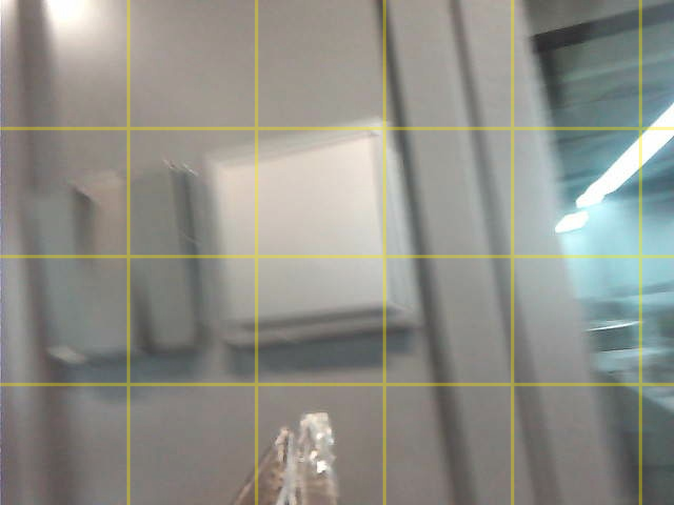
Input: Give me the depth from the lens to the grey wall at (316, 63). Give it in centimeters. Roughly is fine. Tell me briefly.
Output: 24 cm, roughly.
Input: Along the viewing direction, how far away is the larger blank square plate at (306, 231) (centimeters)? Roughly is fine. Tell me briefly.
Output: I'd say 21 cm.
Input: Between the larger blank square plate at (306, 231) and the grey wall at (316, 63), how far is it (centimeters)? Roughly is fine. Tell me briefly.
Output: That's roughly 9 cm.
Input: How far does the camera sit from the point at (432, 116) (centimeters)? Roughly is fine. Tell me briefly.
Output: 21 cm, roughly.
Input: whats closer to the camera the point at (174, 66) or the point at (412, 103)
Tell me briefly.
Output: The point at (412, 103) is closest.
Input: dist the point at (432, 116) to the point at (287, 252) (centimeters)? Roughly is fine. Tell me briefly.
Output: Estimated: 9 cm.
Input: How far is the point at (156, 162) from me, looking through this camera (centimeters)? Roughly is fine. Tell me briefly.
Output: 26 cm or so.
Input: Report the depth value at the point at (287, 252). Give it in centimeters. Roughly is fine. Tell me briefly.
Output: 22 cm, roughly.
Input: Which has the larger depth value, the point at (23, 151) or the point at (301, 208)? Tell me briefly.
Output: The point at (23, 151), by depth.
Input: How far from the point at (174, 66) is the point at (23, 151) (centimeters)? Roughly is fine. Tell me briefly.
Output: Close to 10 cm.
